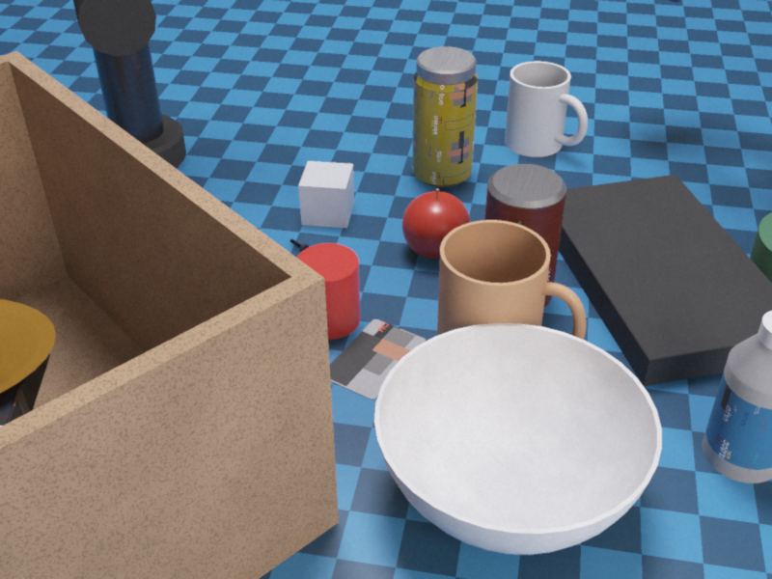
[INFO] the box at 662,276 depth estimate: 837 millimeters
[INFO] range to the card at 372,358: 799 millimeters
[INFO] the bowl at 517,436 z-depth: 723 millimeters
[INFO] the spot at pixel 577,206 camera range: 924 millimeters
[INFO] measured depth of the cylinder at 338,285: 784 millimeters
